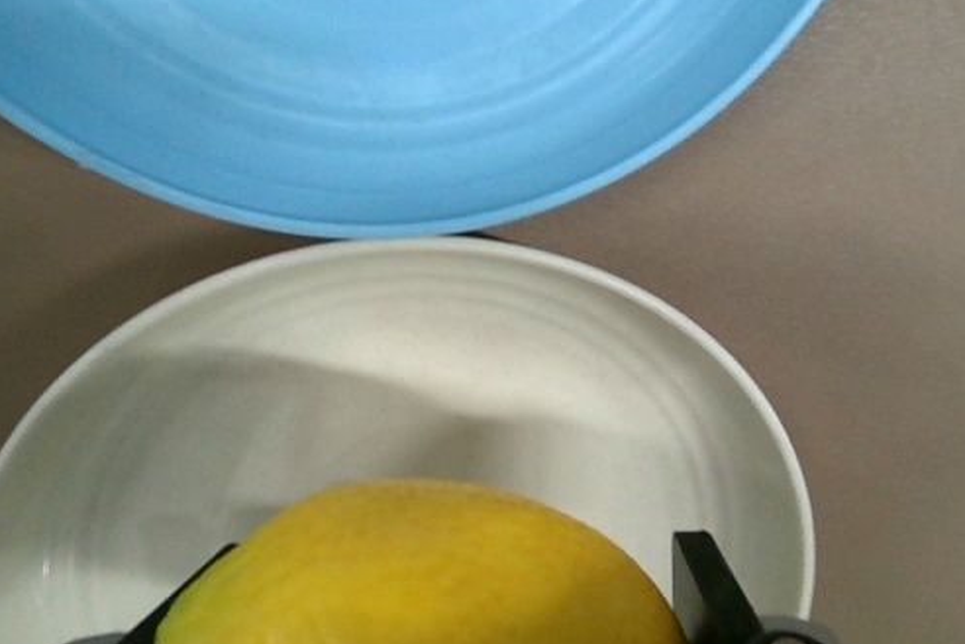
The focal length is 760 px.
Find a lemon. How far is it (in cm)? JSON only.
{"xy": [393, 609], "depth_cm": 10.7}
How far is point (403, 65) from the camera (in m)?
0.17
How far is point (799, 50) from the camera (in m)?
0.18
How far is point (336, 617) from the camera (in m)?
0.11
